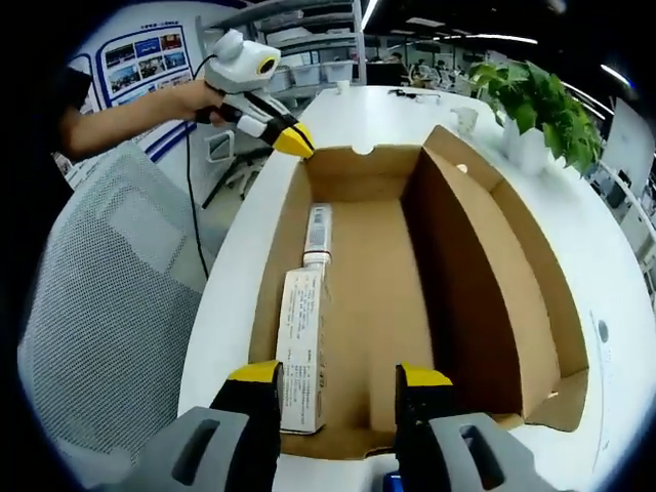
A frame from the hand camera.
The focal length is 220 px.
Ranking the spot at (352, 305) and the spot at (180, 160) by depth, the farther comes out as the spot at (180, 160).
By my estimate, the spot at (406, 113) is 59.7cm from the camera.
The spot at (489, 151) sits 41.4cm from the camera.
Comparing how far the spot at (445, 258) and the spot at (281, 182) are from the camera, the farther is the spot at (281, 182).
Relative to the camera, the spot at (489, 194) sits at a depth of 26.7cm.
Going straight from the spot at (489, 151) to the spot at (180, 160) covers 193.0cm.
